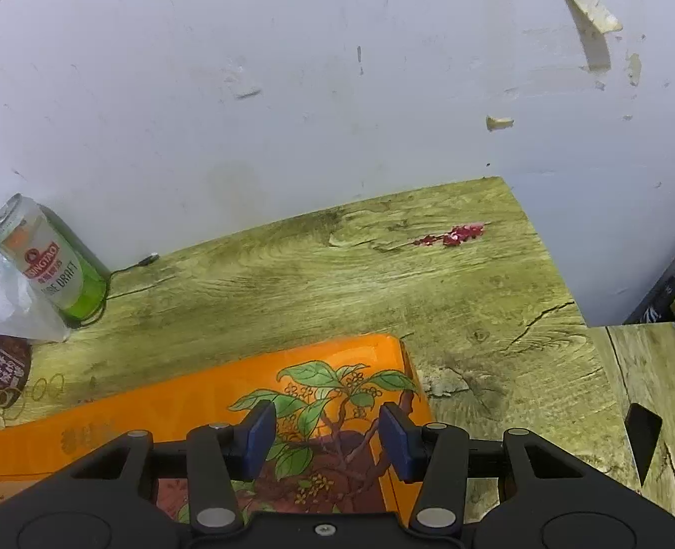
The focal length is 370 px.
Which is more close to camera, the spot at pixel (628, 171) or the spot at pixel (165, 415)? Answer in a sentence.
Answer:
From the camera's viewpoint, the closer of the spot at pixel (628, 171) and the spot at pixel (165, 415) is the spot at pixel (165, 415).
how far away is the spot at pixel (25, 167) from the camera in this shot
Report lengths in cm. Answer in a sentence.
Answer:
The scene depth at the spot at pixel (25, 167) is 27.1cm.
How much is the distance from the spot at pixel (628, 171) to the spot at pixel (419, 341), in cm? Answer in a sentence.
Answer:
A string stretched from the spot at pixel (628, 171) to the spot at pixel (419, 341) would measure 37.7cm.
